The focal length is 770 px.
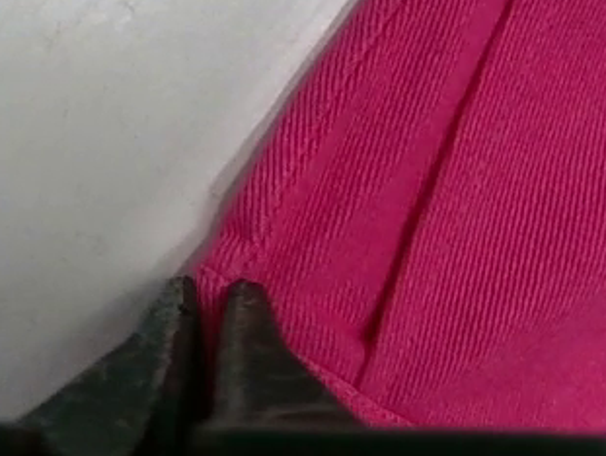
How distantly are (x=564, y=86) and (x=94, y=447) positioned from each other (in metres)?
0.129

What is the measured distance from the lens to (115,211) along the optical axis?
0.474 ft

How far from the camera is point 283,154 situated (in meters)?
0.147

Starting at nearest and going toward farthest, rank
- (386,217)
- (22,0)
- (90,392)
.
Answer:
1. (90,392)
2. (22,0)
3. (386,217)

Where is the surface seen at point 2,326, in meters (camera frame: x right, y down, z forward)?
(-0.057, 0.019, 0.142)

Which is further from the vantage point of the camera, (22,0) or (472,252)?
(472,252)

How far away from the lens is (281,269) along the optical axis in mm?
152

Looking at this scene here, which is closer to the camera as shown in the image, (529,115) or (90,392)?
(90,392)

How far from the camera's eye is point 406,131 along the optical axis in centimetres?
15.6

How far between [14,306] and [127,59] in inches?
2.02

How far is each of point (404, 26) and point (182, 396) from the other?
87 millimetres

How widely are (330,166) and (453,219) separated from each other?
0.096 feet

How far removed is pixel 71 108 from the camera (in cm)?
13.7

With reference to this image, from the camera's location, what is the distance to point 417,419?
0.166 metres

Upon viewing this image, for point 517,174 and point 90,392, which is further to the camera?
point 517,174

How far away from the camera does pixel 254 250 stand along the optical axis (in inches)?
5.85

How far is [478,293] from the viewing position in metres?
0.165

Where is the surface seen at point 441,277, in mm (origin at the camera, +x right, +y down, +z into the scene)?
(28, 10, 162)

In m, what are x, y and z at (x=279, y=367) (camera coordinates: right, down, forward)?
(-0.003, 0.018, 0.099)

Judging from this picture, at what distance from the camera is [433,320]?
0.535ft

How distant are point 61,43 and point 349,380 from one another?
0.088 metres

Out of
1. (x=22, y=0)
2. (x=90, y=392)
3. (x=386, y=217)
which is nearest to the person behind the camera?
(x=90, y=392)

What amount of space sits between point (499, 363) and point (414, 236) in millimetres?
35
